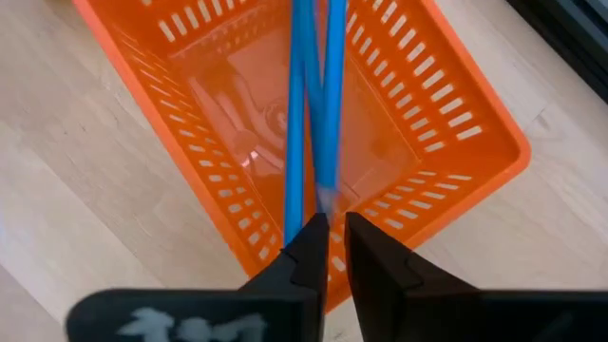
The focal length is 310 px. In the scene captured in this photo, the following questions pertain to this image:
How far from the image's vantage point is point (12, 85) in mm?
159

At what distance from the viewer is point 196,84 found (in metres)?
0.165

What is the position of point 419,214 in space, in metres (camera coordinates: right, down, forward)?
(0.046, 0.017, 0.124)

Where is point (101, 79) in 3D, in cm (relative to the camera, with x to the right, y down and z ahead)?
(-11.1, -5.0, 16.3)

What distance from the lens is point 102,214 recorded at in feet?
0.515

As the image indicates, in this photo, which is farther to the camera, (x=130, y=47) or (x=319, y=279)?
(x=130, y=47)

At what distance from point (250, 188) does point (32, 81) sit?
0.129 metres

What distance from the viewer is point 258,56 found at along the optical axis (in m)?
0.169

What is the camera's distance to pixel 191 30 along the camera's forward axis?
15.7cm

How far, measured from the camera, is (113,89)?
0.163m

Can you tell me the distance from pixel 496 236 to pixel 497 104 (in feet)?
0.293

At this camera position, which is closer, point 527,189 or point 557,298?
point 557,298

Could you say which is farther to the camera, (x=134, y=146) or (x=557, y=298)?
(x=134, y=146)

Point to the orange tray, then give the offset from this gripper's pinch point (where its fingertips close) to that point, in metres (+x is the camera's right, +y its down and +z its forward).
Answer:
(446, 114), offset (0.055, -0.045, 0.032)

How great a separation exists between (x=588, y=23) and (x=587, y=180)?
0.091 metres

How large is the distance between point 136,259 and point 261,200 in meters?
0.071

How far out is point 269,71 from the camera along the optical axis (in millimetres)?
169

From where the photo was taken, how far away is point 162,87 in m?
0.128
